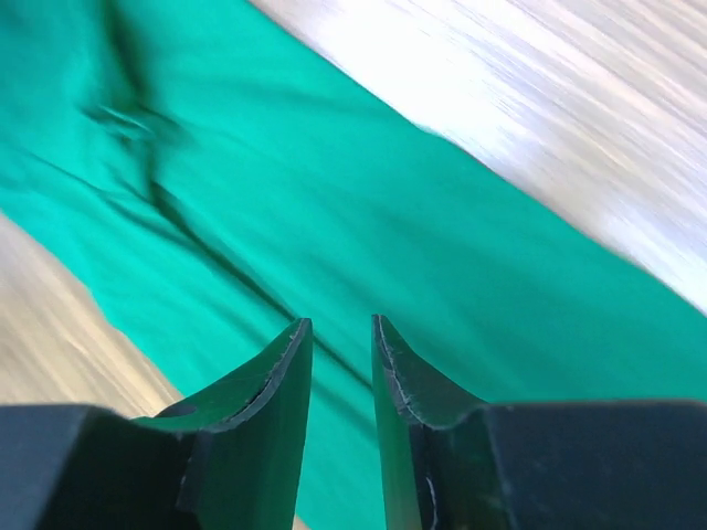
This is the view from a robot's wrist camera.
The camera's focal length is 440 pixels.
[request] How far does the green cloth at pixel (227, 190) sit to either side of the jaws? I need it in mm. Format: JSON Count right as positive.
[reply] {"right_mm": -61}
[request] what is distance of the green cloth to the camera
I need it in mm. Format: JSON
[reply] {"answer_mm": 226}
